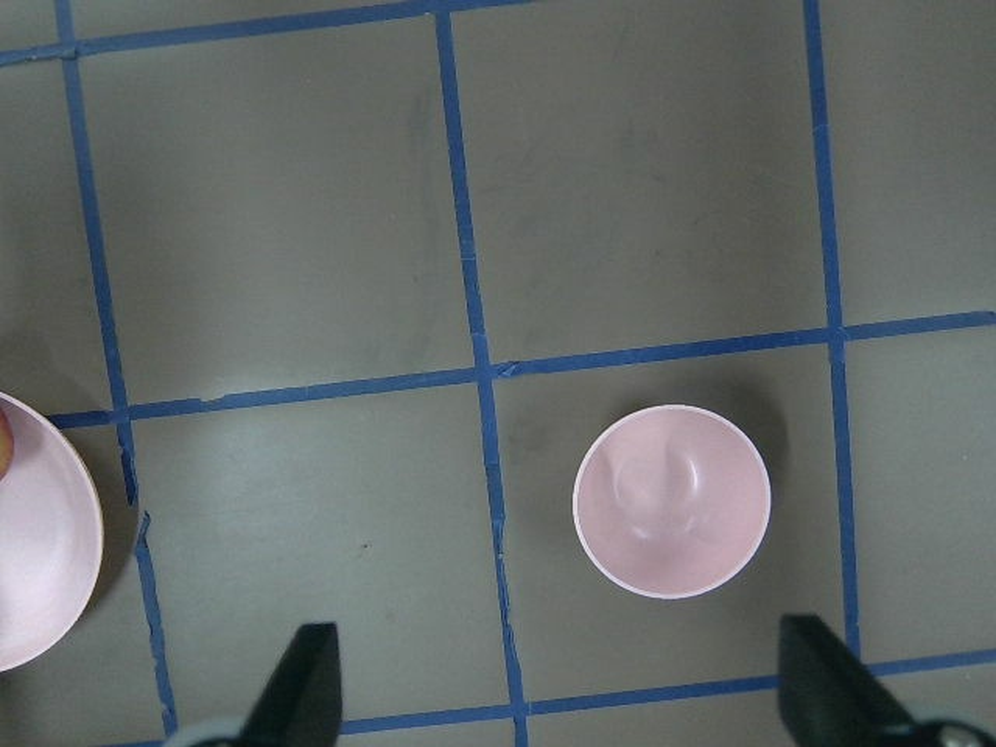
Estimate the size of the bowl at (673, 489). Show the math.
Physical size ~ 12.1 cm
Edges: (573, 501), (769, 501)
Size in pixels = 769 - 573 = 196 px
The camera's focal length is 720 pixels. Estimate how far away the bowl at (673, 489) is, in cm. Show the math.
Distance from the camera = focal length * physical size / size in pixels = 720 * 12.1 / 196 = 44.4 cm
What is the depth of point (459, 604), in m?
0.500
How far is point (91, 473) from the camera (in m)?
0.488
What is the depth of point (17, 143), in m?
0.466
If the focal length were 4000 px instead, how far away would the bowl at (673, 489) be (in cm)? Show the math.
Distance from the camera = focal length * physical size / size in pixels = 4000 * 12.1 / 196 = 246.9 cm
